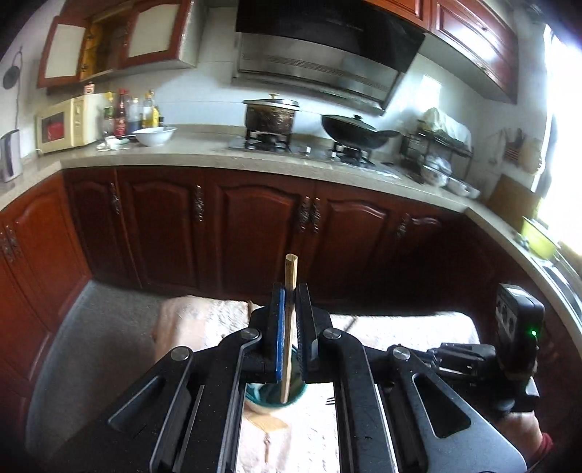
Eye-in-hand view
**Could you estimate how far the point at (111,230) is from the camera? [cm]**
That's 81.7 cm.

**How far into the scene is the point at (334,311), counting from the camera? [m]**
Approximately 1.191 m.

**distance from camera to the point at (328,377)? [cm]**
Its depth is about 7.0 cm.

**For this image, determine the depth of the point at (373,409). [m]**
It's roughly 0.044 m from the lens.

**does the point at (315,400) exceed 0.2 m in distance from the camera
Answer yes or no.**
yes

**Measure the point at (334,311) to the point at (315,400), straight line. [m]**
They're about 0.855 m apart.

